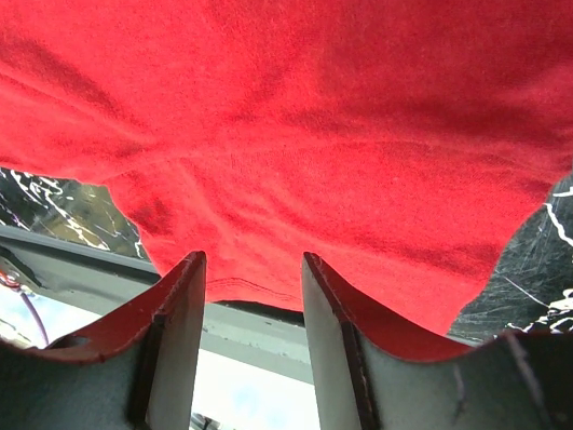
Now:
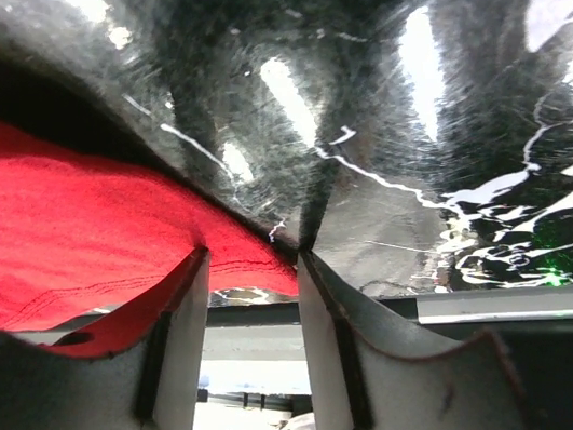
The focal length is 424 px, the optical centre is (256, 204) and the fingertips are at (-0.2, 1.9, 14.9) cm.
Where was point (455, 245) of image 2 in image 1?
[567, 305]
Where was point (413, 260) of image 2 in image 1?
[523, 308]
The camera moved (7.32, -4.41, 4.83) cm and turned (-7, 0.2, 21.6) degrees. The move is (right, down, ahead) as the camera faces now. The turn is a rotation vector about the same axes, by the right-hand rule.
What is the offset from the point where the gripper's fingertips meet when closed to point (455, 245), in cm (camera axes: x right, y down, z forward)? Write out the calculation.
In image 1: (567, 305)
Lens distortion: small
With the camera's turn undone = (567, 305) rotated by (7, -0.2, -21.6) degrees = (569, 133)
Shift in x = 569 - 455 = 114 px
Pixels from centre = 569 - 256 = 313 px
Depth = (focal length · move right - pixels from centre · move ahead) / shift = (424 · 7.32 - 313 · 4.83) / 114 = (3103.68 - 1511.79) / 114 = 1591.89 / 114 = 14.0 cm
Right of the camera = (x - centre x) · depth / focal length = (455 - 256) · 14.0 / 424 = 6.6 cm
Down from the camera = (y - centre y) · depth / focal length = (245 - 204) · 14.0 / 424 = 1.4 cm
Offset = (right, down, depth) - fingertips = (6.6, 1.4, 14.0) - (-0.2, 1.9, 14.9) = (6.8, -0.5, -0.9) cm
Between the fingers? no
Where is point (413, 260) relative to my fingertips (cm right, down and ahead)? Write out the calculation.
In image 1: (523, 308)
Lens distortion: small
With the camera's turn undone = (523, 308) rotated by (7, -0.2, -21.6) degrees = (529, 152)
Shift in x = 529 - 413 = 116 px
Pixels from centre = 529 - 256 = 273 px
Depth = (focal length · move right - pixels from centre · move ahead) / shift = (424 · 7.32 - 273 · 4.83) / 116 = (3103.68 - 1318.59) / 116 = 1785.09 / 116 = 15.4 cm
Right of the camera = (x - centre x) · depth / focal length = (413 - 256) · 15.4 / 424 = 5.7 cm
Down from the camera = (y - centre y) · depth / focal length = (260 - 204) · 15.4 / 424 = 2.0 cm
Offset = (right, down, depth) - fingertips = (5.7, 2.0, 15.4) - (-0.2, 1.9, 14.9) = (5.9, 0.1, 0.5) cm
Between the fingers? no
